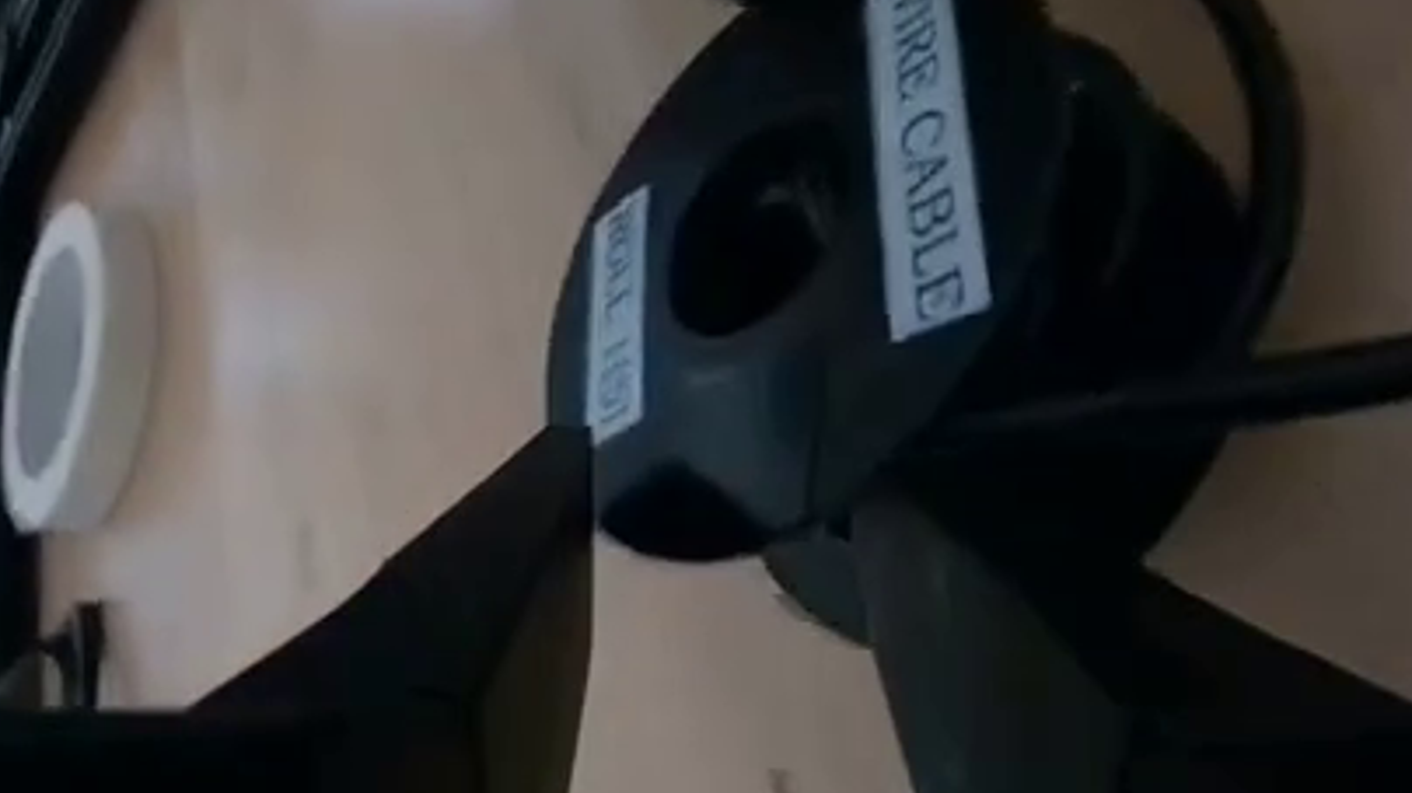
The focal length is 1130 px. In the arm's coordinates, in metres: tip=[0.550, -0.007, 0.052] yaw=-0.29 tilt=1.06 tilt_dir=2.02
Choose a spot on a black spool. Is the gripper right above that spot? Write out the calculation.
Black spool: pixel (788, 399)
Spot straight below the gripper: (740, 479)
Error right in the picture: about 0.010 m
Error up in the picture: about 0.005 m
Picture right, in the arm's axes = (cos(yaw), sin(yaw)) = (cos(-0.29), sin(-0.29)) = (0.958, -0.286)
Picture up, in the arm's axes = (-sin(yaw), cos(yaw)) = (0.286, 0.958)
Move = error right * picture right + error up * picture up = 0.010 * (0.958, -0.286) + 0.005 * (0.286, 0.958) = (0.011, 0.002) m
Target = tip + move = (0.550, -0.007) + (0.011, 0.002) = (0.561, -0.005) m
Distance to move = sqrt(0.011^2 + 0.002^2) = 0.011 m
Lined up (within 0.02 m)? 0.011 < 0.02, so yes
